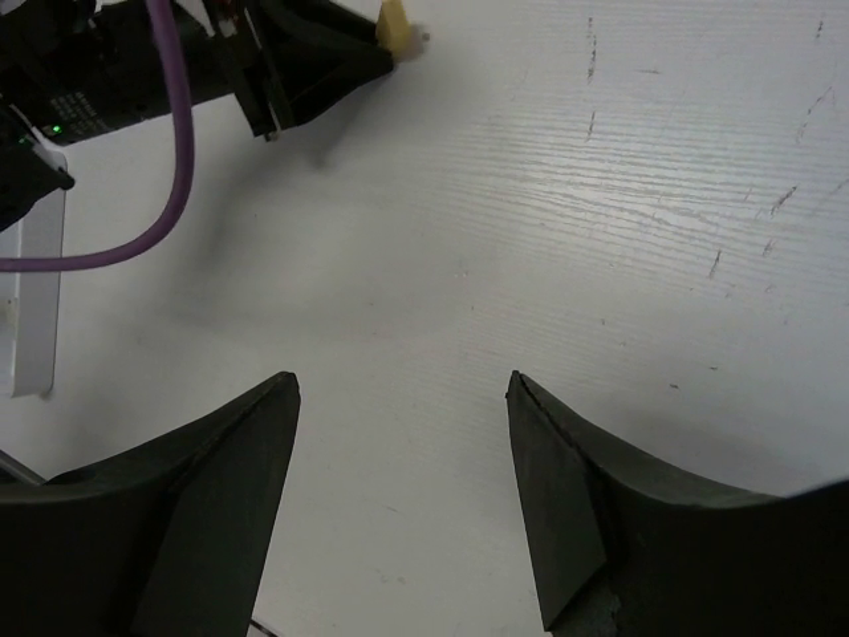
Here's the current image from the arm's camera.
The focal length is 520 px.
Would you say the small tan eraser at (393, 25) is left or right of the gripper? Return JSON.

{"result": "left"}

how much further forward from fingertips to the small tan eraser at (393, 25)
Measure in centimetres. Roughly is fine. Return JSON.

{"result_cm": 27}

